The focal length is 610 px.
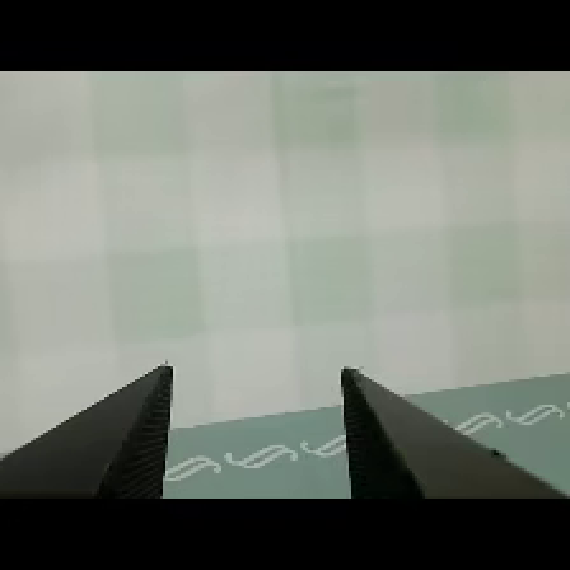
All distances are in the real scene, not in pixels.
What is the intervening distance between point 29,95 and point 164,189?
6.5 cm

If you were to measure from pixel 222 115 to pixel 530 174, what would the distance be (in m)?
0.154

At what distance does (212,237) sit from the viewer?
0.873 ft

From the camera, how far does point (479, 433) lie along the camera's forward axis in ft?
0.974

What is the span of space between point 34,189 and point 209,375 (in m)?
0.106

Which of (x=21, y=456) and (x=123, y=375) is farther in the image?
(x=123, y=375)

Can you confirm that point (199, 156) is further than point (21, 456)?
Yes

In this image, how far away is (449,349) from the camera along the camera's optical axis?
0.959 ft

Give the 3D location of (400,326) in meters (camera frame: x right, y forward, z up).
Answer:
(0.063, 0.287, -0.015)

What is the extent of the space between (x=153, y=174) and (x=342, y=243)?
0.089 meters

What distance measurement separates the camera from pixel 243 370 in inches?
10.65

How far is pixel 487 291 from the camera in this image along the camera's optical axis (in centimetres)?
29.6

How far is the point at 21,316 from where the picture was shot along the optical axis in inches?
9.82

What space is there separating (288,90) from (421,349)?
0.134 metres

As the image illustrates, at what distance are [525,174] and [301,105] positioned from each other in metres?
0.117

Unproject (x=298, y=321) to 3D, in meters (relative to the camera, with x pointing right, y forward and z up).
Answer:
(0.015, 0.276, -0.012)

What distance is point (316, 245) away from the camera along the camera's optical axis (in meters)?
0.277

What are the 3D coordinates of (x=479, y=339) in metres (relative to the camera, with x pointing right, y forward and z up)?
(0.104, 0.296, -0.022)

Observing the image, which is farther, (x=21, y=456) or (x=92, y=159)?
(x=92, y=159)

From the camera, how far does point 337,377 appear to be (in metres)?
0.280

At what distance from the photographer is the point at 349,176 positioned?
0.279 meters
